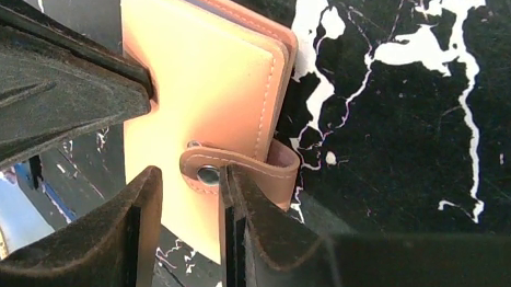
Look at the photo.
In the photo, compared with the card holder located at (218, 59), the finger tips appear lower.
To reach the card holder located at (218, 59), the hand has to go right.
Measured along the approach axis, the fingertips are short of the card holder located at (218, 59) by 18 millimeters.
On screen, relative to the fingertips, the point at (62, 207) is lower.
